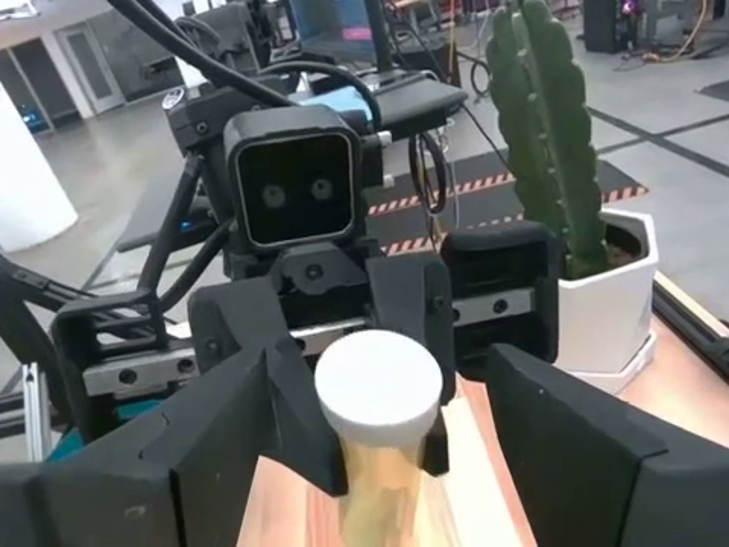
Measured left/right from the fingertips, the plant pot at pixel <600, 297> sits 22.7 centimeters to the right.
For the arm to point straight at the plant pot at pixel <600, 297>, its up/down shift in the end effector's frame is 11.1 centimeters down.
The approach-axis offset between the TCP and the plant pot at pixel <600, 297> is 29.1 centimeters.
